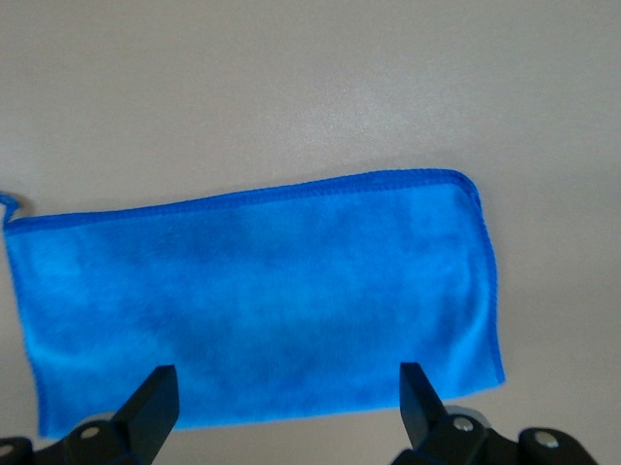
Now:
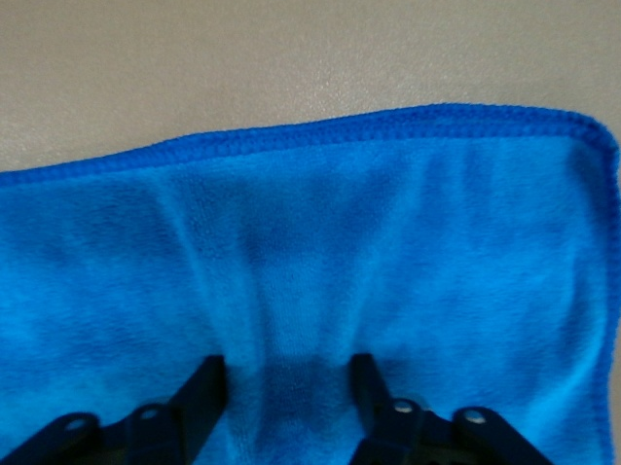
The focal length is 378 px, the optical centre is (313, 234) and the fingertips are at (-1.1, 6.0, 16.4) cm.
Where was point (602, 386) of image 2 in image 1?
[493, 330]
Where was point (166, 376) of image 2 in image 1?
[194, 338]
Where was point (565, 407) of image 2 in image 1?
[472, 345]
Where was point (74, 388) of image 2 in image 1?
[139, 343]
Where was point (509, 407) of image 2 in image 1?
[439, 348]
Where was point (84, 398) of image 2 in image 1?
[144, 349]
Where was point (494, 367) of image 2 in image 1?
[430, 324]
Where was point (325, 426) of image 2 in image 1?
[316, 365]
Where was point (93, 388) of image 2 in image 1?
[151, 343]
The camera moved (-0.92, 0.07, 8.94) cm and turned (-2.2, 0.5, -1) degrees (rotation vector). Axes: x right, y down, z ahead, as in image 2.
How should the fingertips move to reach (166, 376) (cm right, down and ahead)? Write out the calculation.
Same point in image 1: (194, 338)
Lens distortion: small
With the camera's turn undone = (194, 338) rotated by (2.2, -0.5, 1) degrees = (190, 321)
Parallax in y = 321 - 376 = -55 px
Pixels from centre = 321 - 234 = 87 px
Depth = (focal length · move down - pixels from centre · move ahead) / parallax = (378 · 0.07 - 87 · 8.94) / (-55) = (26.46 - 777.78) / (-55) = -751.32 / (-55) = 13.7 cm
Right of the camera = (x - centre x) · depth / focal length = (166 - 313) · 13.7 / 378 = -5.3 cm
Down from the camera = (y - centre y) · depth / focal length = (376 - 234) · 13.7 / 378 = 5.1 cm
Offset = (right, down, depth) - fingertips = (-5.3, 5.1, 13.7) - (-1.1, 6.0, 16.4) = (-4.2, -0.9, -2.7) cm
Would the fingertips close on that exact spot? maybe
